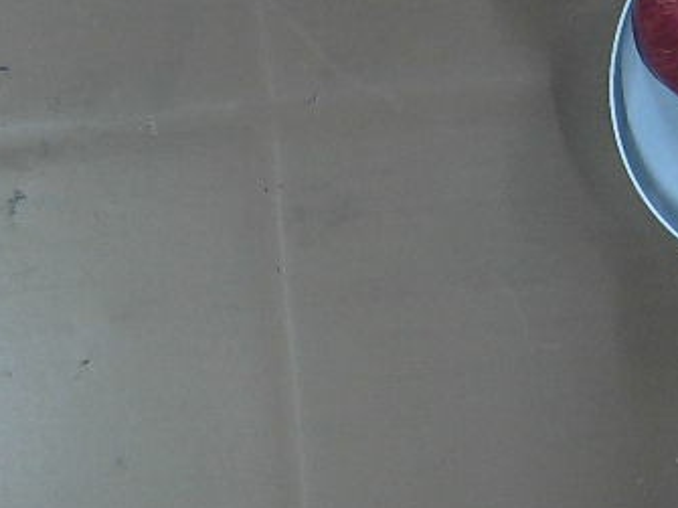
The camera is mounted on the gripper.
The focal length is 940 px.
Need depth of the spot at (x=375, y=37) from the camera. Roughly is fine. Reply in plain English.

425 mm from the camera.

Distance of the spot at (x=150, y=47) from the lens? Roughly is fine. Reply in plain English.

It's about 414 mm away.

The spot at (x=413, y=142) — depth? Roughly is fine. Reply in plain English.

Approximately 435 mm.

what depth is the spot at (x=160, y=466) at
Roughly is fine. Reply in plain English.

Close to 448 mm.

Distance of the spot at (x=460, y=490) from camera < 200 mm?

No.

How far off is the spot at (x=496, y=434) from whoever took this picture? Roughly is fine. Reply in plain English.

The camera is 464 mm from the spot at (x=496, y=434).

In this photo, does the spot at (x=247, y=23) lie less than 720 mm from the point the shot was taken from?

Yes.

If you measured straight from the spot at (x=160, y=466) to the spot at (x=496, y=434) with a ruler, what would you get? Roughly is fine. Reply in plain English.

Best guess: 162 mm.

